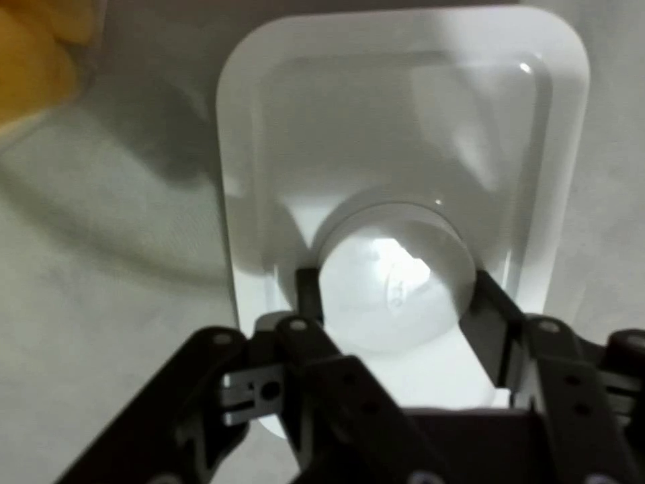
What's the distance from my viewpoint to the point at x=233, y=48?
About 16.2 cm
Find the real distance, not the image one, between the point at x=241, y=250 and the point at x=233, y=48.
About 6.7 cm
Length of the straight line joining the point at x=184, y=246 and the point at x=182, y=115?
About 5.2 cm
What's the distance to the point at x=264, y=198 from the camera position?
About 15.0 cm
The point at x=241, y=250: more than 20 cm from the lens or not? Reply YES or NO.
NO
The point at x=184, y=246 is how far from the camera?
About 19.4 cm
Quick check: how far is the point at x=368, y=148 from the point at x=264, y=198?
About 3.5 cm
